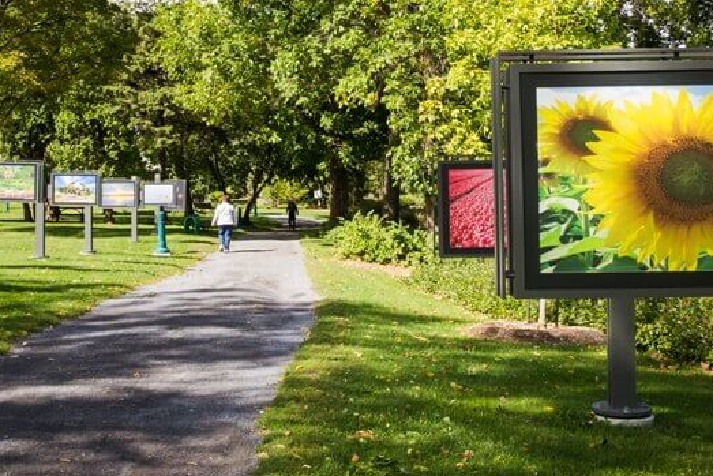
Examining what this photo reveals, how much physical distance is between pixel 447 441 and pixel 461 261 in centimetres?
1285

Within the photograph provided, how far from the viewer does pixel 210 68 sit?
2602 centimetres

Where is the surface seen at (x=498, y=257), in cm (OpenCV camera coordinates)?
(104, 13, 678)

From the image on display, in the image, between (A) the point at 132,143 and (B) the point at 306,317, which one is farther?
(A) the point at 132,143

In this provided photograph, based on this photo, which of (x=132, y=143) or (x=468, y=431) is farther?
(x=132, y=143)

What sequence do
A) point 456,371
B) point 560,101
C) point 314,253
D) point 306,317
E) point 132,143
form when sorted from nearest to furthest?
point 560,101 → point 456,371 → point 306,317 → point 314,253 → point 132,143

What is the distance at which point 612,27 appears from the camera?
52.7ft

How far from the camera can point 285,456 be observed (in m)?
6.21

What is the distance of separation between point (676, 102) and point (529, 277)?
5.34 ft

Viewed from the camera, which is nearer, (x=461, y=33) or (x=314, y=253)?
(x=461, y=33)

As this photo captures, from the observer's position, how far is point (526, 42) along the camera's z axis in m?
13.4

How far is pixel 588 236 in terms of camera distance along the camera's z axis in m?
6.68

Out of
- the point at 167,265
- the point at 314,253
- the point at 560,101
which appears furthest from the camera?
the point at 314,253

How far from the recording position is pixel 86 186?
84.5 ft

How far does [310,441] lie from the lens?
656 centimetres

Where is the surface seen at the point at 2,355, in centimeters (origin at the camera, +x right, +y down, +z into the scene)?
(-385, 128, 952)

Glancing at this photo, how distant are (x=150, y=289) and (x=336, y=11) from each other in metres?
9.41

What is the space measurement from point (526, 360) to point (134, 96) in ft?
131

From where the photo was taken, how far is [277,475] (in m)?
5.82

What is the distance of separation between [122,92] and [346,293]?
33.2 m

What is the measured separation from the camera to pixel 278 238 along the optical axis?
137 feet

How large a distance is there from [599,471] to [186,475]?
8.80ft

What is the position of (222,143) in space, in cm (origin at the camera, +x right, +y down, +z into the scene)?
(-793, -556, 5202)
